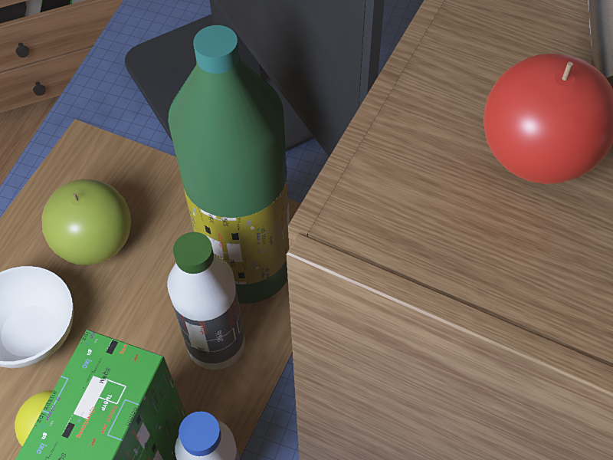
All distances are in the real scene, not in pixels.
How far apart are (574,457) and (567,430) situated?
0.104 feet

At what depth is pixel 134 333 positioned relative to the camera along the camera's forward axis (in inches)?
31.70

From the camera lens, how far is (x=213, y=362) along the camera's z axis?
2.526 ft

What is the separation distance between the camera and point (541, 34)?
50.0 centimetres

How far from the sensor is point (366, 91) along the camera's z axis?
600 millimetres

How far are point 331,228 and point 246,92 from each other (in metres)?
0.206

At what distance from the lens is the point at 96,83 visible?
3.195 feet

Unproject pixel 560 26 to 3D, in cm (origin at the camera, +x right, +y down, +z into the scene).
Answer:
(15.1, -12.1, 50.3)

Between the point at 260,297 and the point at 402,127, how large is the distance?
1.258 feet

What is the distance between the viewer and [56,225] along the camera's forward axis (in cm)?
78.9

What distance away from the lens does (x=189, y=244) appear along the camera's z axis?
0.652m

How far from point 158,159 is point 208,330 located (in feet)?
0.880

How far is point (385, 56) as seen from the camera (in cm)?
99.0

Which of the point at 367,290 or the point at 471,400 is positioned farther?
the point at 471,400

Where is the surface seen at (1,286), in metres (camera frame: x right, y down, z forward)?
(-0.289, 0.053, 0.802)

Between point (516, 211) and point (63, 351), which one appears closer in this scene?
point (516, 211)

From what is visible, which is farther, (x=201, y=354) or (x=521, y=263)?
(x=201, y=354)

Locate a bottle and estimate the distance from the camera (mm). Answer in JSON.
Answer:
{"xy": [205, 303], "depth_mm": 677}
